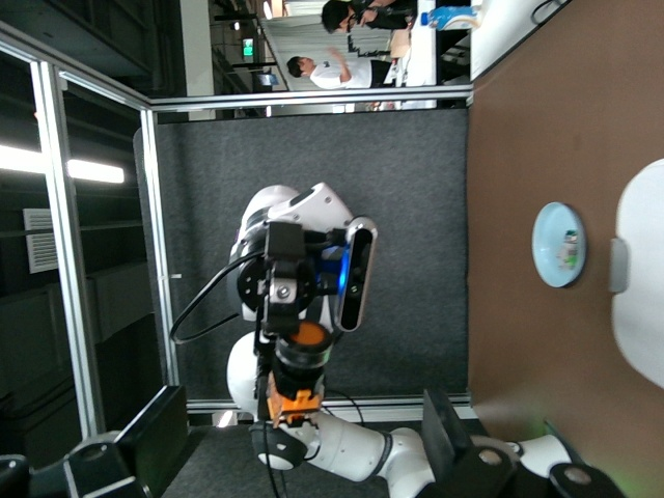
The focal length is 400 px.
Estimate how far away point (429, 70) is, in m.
2.225
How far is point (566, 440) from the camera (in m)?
0.884
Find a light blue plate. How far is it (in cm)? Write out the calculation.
Position in the image: (558, 256)
Opposite edges: (559, 202), (559, 286)
Span in the image = 286 - 202 = 84 px
Real span ≈ 18.1 cm
Distance = focal length × real span / span in the image = 400 × 18.1 / 84 = 86.2 cm
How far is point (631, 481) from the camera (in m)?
0.689
